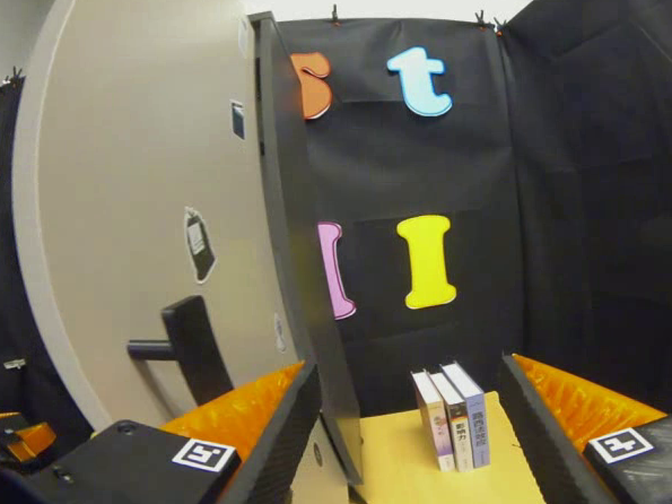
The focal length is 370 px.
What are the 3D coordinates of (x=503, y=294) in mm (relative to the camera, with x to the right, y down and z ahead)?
(546, 175, 1103)

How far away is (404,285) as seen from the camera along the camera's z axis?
1.072m

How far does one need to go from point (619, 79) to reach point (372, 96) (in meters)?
0.712

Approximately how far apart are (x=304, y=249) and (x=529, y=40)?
1.019 metres

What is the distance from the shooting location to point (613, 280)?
69.2cm

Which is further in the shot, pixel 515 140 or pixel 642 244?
pixel 515 140

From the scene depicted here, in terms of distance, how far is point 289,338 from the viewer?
435mm

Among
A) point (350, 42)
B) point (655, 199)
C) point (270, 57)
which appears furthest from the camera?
point (350, 42)

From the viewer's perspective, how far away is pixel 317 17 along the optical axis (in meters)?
0.981

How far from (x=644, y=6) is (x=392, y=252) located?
0.996 metres

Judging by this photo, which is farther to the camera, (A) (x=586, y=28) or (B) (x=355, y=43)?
(B) (x=355, y=43)

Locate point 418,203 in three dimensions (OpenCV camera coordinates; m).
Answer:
(0.246, -0.161, 1.048)

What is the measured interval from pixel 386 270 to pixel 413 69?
72.9cm

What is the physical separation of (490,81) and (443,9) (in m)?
0.389

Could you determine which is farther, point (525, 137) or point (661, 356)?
point (525, 137)

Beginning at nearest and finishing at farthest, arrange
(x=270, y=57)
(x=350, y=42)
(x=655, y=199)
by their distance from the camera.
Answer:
(x=270, y=57) < (x=655, y=199) < (x=350, y=42)

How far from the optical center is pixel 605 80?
570mm

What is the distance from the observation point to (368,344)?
1.086 m

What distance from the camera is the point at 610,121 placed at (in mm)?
601

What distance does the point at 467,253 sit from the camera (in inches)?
42.48

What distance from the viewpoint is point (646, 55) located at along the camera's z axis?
0.417 meters

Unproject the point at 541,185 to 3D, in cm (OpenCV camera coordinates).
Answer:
(62.2, -21.6, 95.0)

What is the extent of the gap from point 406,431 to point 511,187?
906 millimetres
